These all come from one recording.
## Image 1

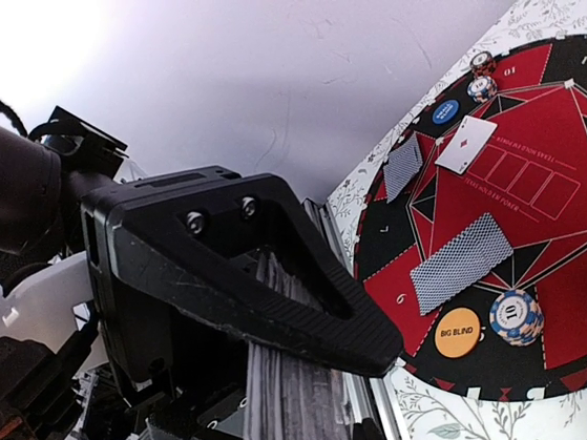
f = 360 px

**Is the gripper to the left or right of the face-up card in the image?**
left

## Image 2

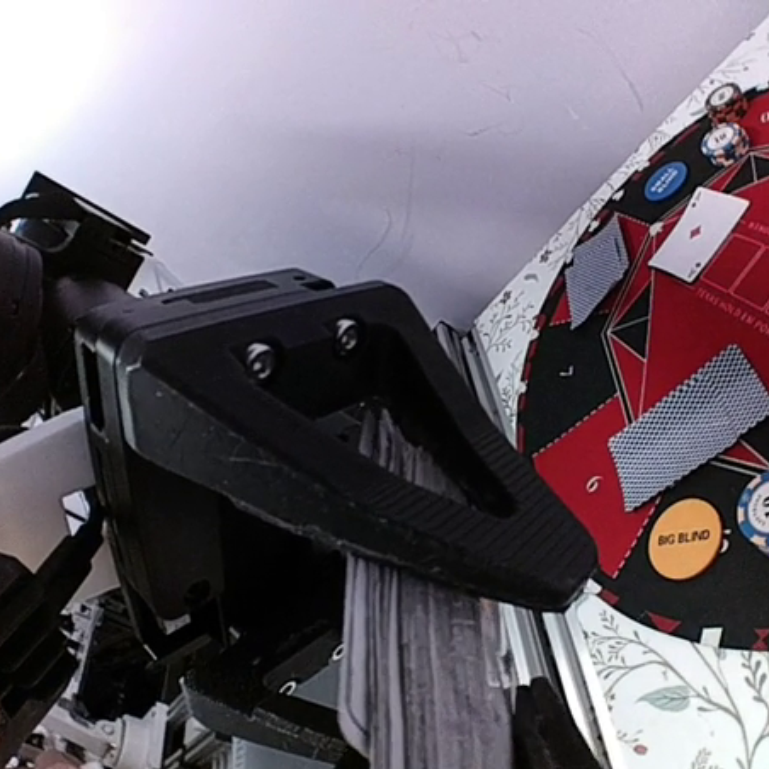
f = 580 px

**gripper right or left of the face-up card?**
left

